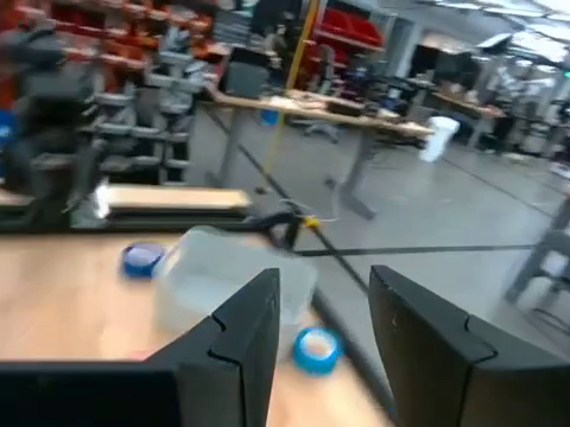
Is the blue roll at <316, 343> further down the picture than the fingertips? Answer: yes
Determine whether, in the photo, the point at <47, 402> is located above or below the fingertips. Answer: below
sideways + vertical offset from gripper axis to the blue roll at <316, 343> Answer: right 2.9 cm / down 27.9 cm
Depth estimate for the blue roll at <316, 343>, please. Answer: 50.4 cm
